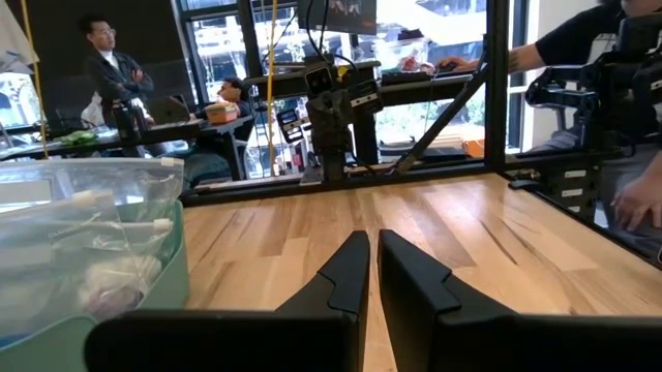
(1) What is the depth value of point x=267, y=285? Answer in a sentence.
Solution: I'd estimate 16.0 inches.
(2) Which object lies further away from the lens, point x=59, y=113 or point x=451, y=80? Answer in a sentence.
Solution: That would be point x=59, y=113.
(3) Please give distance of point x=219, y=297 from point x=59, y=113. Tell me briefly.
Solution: About 137.9 inches, straight-line.
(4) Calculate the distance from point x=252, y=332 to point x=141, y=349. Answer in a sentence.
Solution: I get 0.5 inches.
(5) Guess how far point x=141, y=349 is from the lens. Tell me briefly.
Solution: About 1.4 inches from the camera.
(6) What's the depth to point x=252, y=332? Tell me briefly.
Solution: Close to 1.4 inches.
